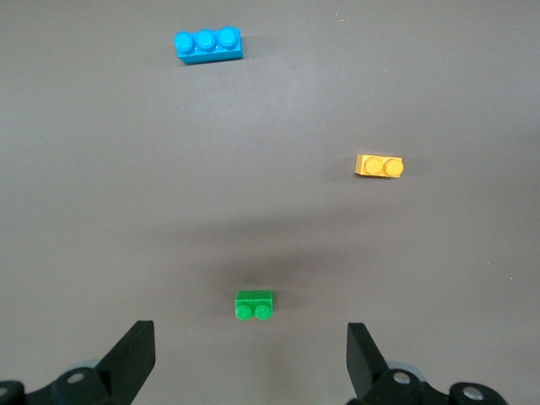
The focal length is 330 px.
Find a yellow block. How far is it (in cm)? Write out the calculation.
Location: (383, 166)
Edges: (356, 164), (403, 168)
Apparent size = sqrt((403 - 356)**2 + (168 - 164)**2) = 47 px
True size ~ 7.0 cm
Distance from the camera = focal length * true size / apparent size = 330 * 7.0 / 47 = 49.1 cm
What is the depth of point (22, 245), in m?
0.565
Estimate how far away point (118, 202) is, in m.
0.553
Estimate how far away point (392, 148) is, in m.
0.541
